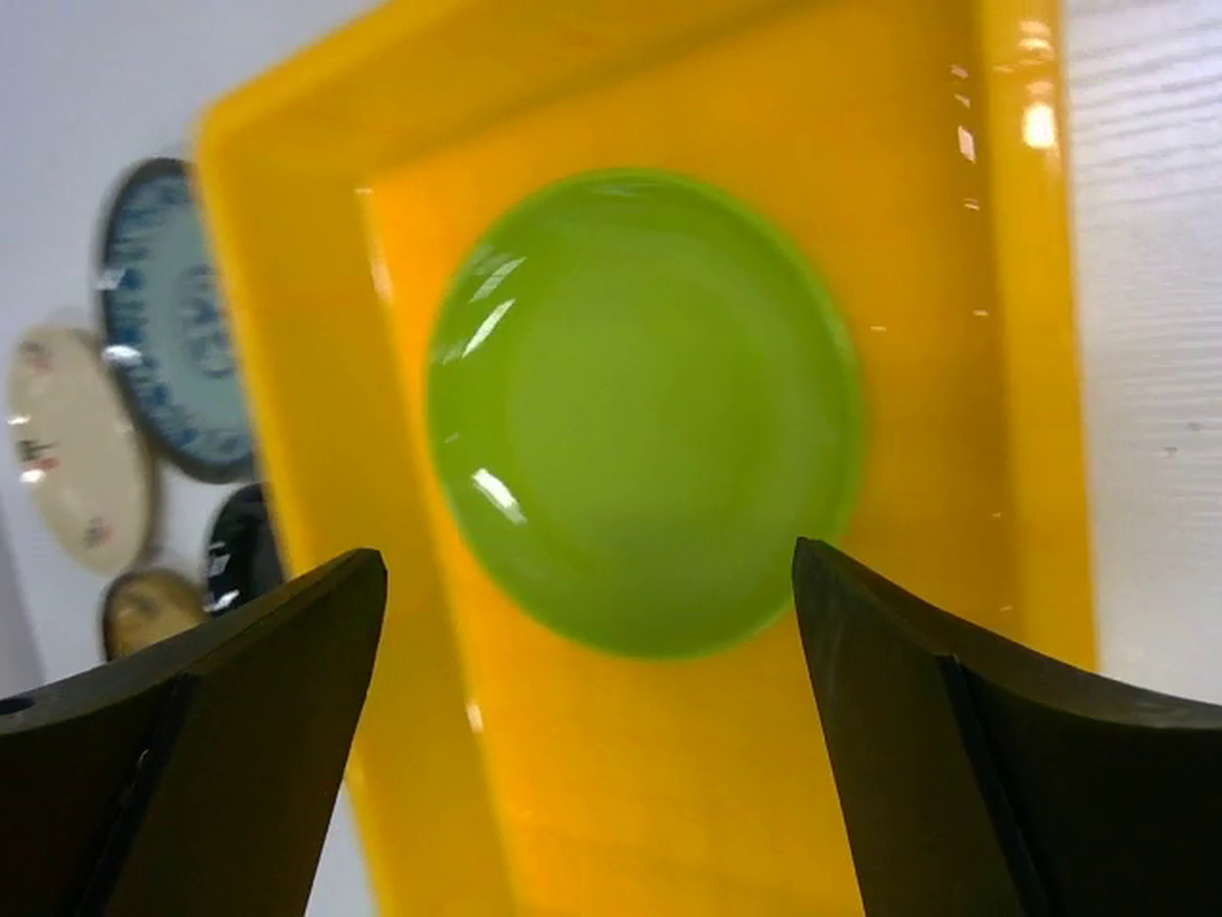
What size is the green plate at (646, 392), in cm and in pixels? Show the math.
Actual size ≈ 15.1 cm
Opposite edges: (645, 170), (645, 656)
Apparent size = 656 − 170 = 486 px
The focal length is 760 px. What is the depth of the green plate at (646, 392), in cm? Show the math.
Depth = focal length × actual size ÷ apparent size = 760 × 15.1 ÷ 486 = 23.6 cm
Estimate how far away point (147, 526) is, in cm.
43.7
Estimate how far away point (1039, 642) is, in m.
0.144
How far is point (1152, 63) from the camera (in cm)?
16.2
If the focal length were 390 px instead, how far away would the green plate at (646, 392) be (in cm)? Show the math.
Depth = focal length × actual size ÷ apparent size = 390 × 15.1 ÷ 486 = 12.1 cm
